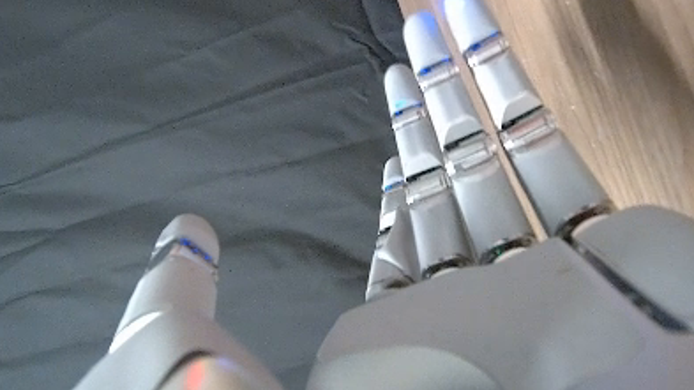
the surface at (x=641, y=103) depth value:
5.8 inches
sensor-to-surface at (x=32, y=131) distance:
26.6 inches
the surface at (x=135, y=251) z distance from camera:
26.4 inches
sensor-to-surface at (x=301, y=64) distance:
23.9 inches
the surface at (x=202, y=163) depth value:
25.3 inches
